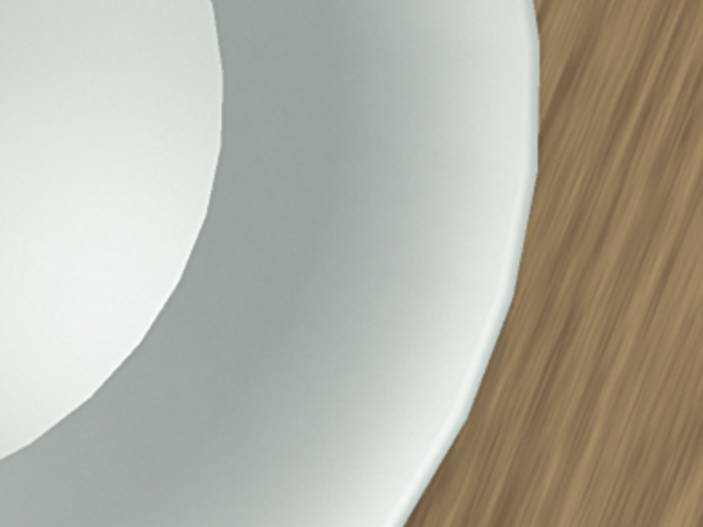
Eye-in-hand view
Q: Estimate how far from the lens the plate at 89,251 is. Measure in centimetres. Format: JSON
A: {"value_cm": 25.6}
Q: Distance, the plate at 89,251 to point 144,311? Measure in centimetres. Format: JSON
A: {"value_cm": 1.4}
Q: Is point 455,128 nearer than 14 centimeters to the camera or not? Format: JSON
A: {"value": false}
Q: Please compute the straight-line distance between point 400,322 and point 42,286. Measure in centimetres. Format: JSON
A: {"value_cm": 6.2}
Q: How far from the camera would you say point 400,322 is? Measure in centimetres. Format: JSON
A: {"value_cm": 24.7}
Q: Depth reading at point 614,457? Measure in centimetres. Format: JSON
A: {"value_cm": 26.8}
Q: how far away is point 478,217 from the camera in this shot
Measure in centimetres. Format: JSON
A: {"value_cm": 24.6}
